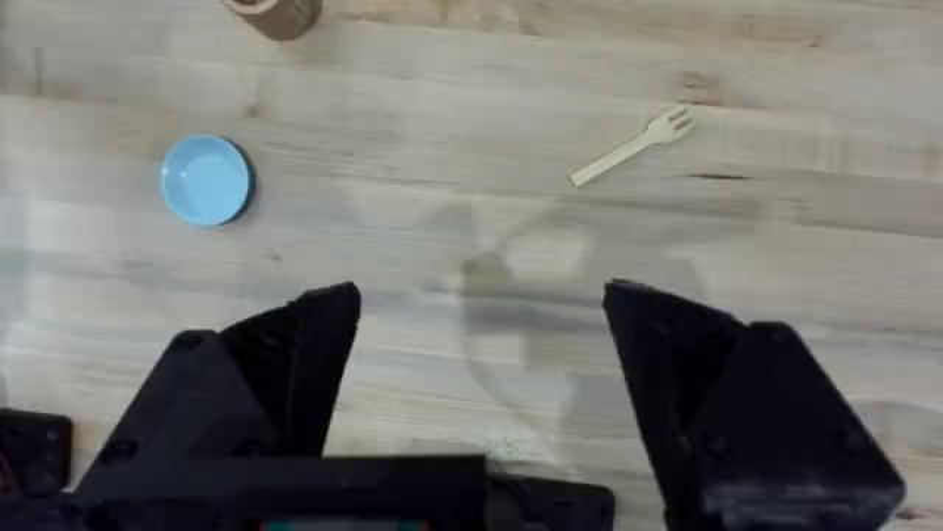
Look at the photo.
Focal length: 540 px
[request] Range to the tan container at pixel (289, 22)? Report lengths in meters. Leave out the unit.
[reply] 0.444
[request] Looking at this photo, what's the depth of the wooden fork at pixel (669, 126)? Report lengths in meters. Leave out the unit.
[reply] 0.452
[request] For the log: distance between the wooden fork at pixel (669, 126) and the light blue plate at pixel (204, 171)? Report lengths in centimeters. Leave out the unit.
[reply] 40.5
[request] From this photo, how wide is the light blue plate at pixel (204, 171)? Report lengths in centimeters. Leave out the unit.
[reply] 7.8
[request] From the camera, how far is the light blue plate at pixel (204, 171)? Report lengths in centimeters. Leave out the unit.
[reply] 47.6
